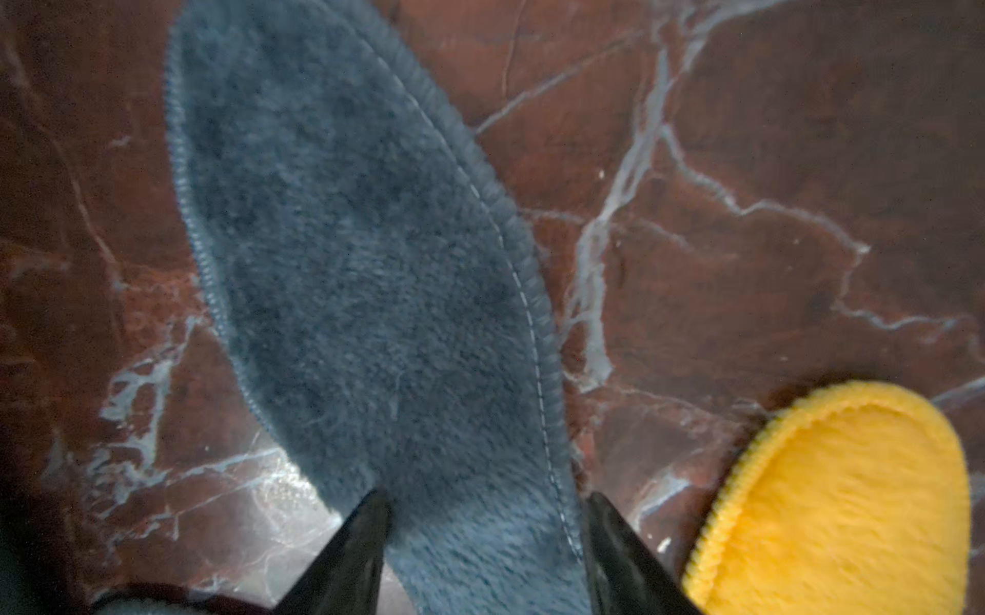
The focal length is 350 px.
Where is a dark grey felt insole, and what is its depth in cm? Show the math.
Position in the image: (364, 246)
Edge pixels: (229, 352), (537, 265)
Size in pixels = sqrt((537 - 229)^2 + (352 - 265)^2) = 320 px
Real size: about 8.4 cm
Distance = focal length * real size / size in pixels = 350 * 8.4 / 320 = 9.2 cm
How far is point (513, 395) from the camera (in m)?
0.09
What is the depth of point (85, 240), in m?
0.09
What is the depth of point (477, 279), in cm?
8.6
